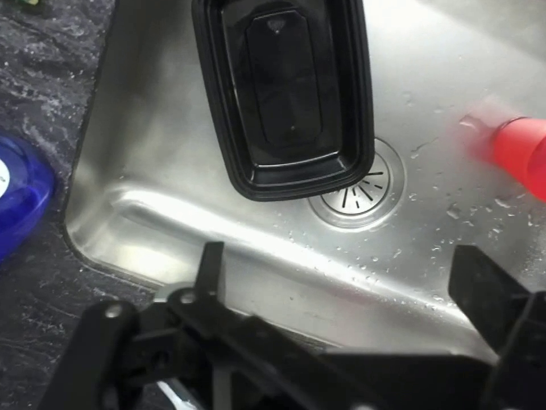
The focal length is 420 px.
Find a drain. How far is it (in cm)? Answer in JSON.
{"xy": [356, 206], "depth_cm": 49.9}
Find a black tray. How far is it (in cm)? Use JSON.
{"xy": [282, 49], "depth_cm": 42.3}
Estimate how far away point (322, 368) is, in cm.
8.1
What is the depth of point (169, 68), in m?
0.430
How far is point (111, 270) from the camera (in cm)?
36.9
